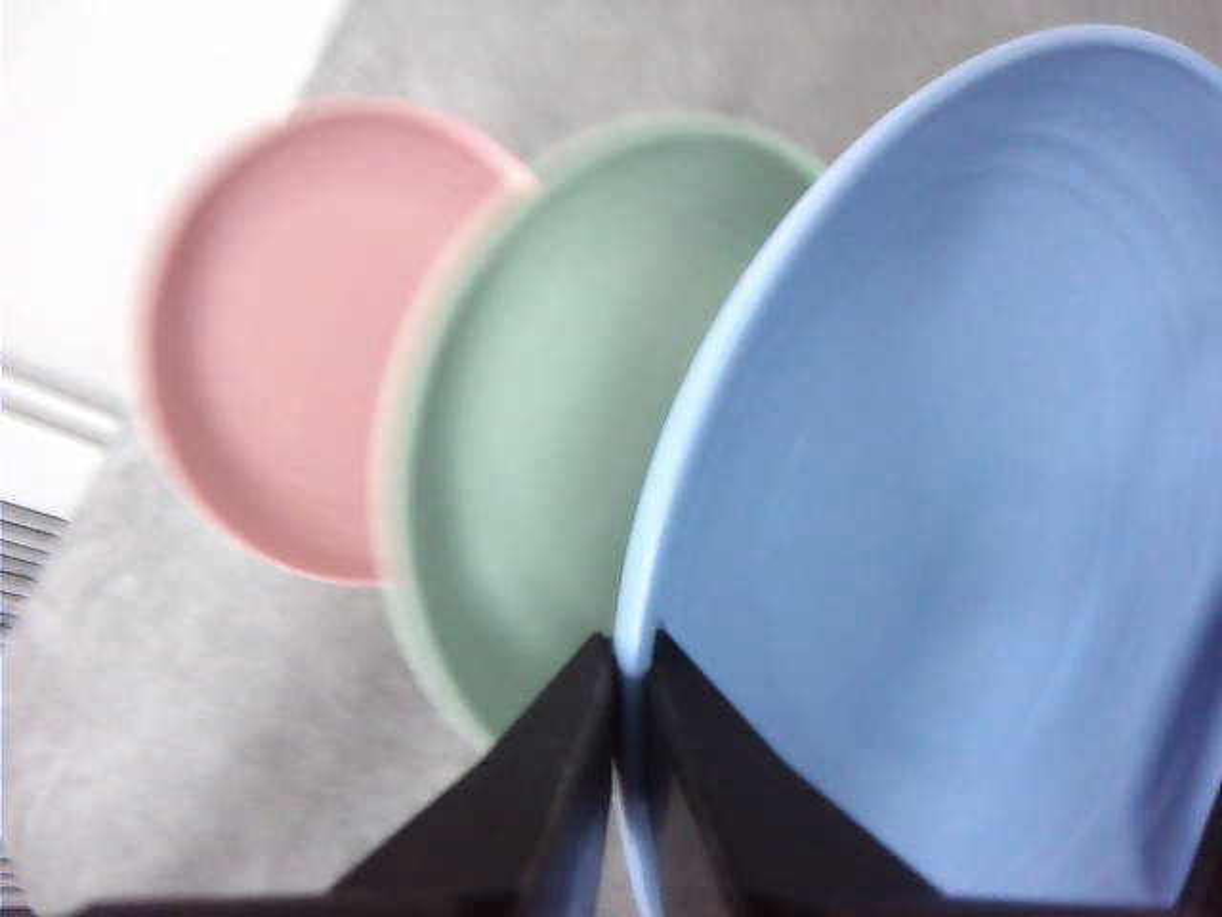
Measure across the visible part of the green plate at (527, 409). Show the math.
True size ≈ 16.2 cm
Opposite edges: (420, 682), (678, 115)
Apparent size = √((678 - 420)² + (682 - 115)²) = 623 px
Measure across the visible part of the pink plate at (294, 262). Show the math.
True size ≈ 18.0 cm
Opposite edges: (223, 527), (393, 103)
Apparent size = √((393 - 223)² + (527 - 103)²) = 457 px
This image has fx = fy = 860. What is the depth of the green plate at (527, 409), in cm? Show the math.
Distance = focal length · true size / apparent size = 860 · 16.2 / 623 = 22.4 cm
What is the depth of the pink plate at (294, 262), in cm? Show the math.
Distance = focal length · true size / apparent size = 860 · 18.0 / 457 = 33.9 cm
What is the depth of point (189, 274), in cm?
33.1
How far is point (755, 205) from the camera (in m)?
0.255
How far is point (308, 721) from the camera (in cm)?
48.1
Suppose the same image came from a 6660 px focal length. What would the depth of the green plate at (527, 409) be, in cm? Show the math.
Distance = focal length · true size / apparent size = 6660 · 16.2 / 623 = 173.2 cm
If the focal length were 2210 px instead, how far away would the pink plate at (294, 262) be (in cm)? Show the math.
Distance = focal length · true size / apparent size = 2210 · 18.0 / 457 = 87.0 cm
